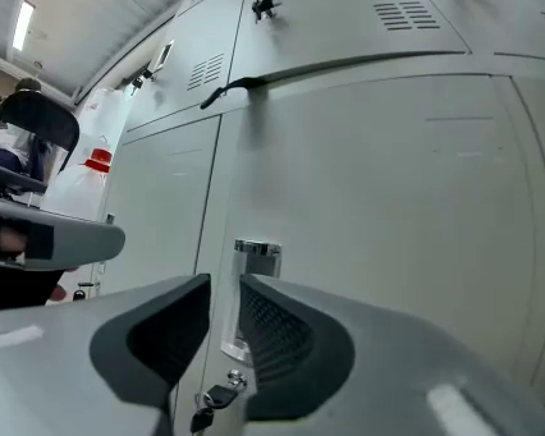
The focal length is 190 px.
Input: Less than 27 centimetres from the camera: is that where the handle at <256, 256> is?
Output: yes
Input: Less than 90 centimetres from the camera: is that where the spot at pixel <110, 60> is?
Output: no
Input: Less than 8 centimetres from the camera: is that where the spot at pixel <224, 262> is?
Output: no
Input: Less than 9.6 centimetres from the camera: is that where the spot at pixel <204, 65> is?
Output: no
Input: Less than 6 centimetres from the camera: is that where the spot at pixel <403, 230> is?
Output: no
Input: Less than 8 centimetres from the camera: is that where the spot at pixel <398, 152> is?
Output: no
